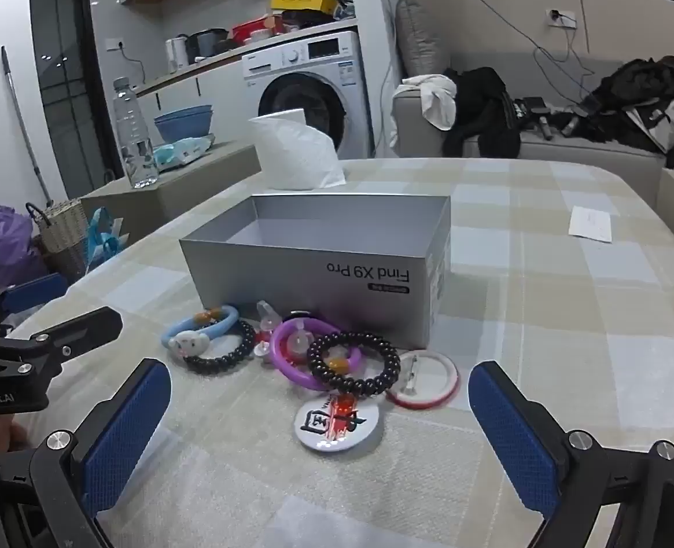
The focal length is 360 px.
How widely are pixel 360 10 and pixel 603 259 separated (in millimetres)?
1486

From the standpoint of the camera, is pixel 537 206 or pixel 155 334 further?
pixel 537 206

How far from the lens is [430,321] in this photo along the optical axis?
0.686 feet

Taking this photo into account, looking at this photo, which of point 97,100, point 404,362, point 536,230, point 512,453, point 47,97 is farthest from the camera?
point 97,100

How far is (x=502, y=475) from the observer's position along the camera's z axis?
12.9 centimetres

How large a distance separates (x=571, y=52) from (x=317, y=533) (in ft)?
6.685

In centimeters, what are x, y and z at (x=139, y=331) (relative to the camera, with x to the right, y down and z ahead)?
(-16.5, 5.0, 26.4)

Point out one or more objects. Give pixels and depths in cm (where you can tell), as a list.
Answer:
- light blue bangle [220,326]
- white tissue pack [297,155]: 53.0 cm
- purple ring [284,364]
- red-rimmed disc [423,381]: 18.5 cm
- round white badge [334,425]: 16.3 cm
- black bead bracelet [351,367]

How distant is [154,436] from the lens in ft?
0.556

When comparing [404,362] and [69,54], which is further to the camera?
[69,54]

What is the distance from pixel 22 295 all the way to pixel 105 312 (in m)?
0.101

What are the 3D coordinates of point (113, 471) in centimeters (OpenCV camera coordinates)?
(-5.2, 4.8, 6.3)

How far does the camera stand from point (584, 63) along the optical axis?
1.212 meters

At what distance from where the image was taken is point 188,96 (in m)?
1.814

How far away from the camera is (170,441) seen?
0.167m

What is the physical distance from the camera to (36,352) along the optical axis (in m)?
0.120

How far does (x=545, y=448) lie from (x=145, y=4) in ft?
10.482

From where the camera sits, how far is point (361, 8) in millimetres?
1219
